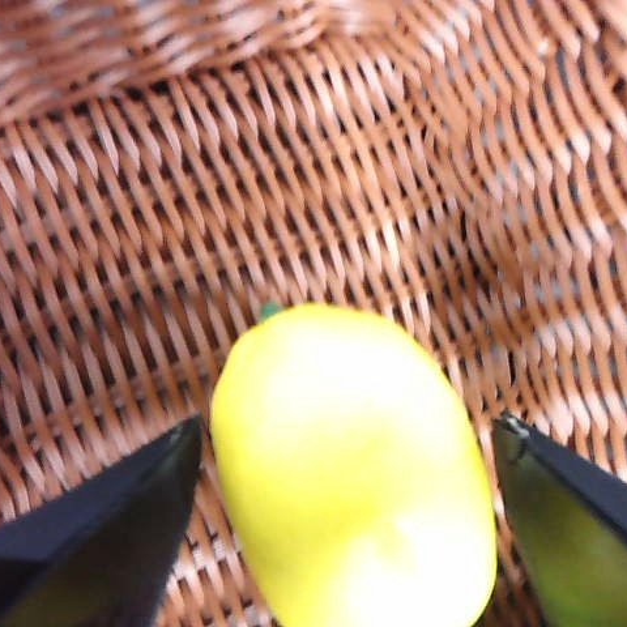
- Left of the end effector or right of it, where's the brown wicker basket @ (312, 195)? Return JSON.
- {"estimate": "left"}
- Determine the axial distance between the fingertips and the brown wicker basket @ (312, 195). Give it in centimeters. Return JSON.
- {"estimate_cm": 6.6}
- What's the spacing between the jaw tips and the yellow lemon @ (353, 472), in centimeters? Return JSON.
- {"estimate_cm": 1.2}
